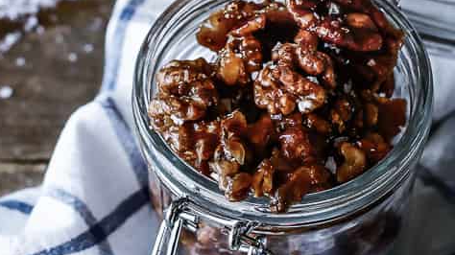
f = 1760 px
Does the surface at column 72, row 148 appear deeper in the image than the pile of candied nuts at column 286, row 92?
Yes
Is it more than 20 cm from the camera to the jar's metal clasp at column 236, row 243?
Yes
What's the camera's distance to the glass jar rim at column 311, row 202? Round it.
About 53 cm from the camera.
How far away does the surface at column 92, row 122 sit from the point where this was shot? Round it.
It's roughly 63 cm from the lens.
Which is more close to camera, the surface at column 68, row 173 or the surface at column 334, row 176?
That's the surface at column 334, row 176.
